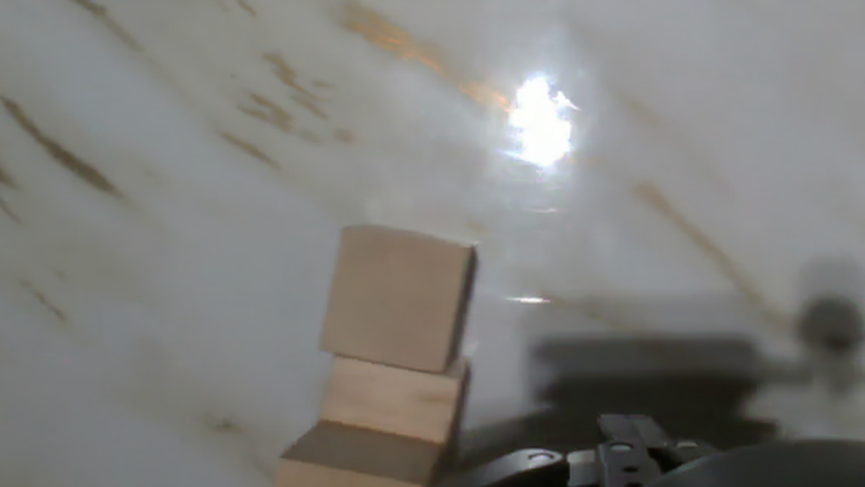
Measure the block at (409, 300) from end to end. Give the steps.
Actual size ≈ 5.0 cm
Edges: (333, 285), (464, 311)
Size in the image = √((464 − 333)² + (311 − 285)²) = 134 px
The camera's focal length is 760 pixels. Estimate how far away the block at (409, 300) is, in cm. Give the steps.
Distance = focal length × actual size ÷ size in the image = 760 × 5.0 ÷ 134 = 28.4 cm
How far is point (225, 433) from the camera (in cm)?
34.3
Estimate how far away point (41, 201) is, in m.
0.344
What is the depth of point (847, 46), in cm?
32.2
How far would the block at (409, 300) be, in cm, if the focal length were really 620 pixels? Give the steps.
Distance = focal length × actual size ÷ size in the image = 620 × 5.0 ÷ 134 = 23.1 cm
